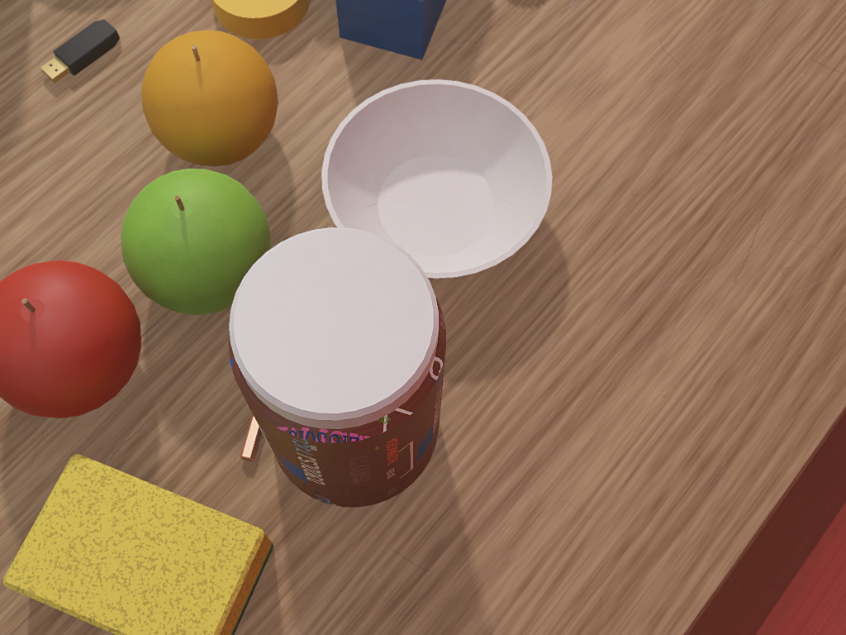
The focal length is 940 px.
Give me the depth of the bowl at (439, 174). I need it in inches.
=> 21.3
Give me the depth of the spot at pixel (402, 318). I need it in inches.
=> 14.0
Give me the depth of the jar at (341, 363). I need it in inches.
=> 13.7
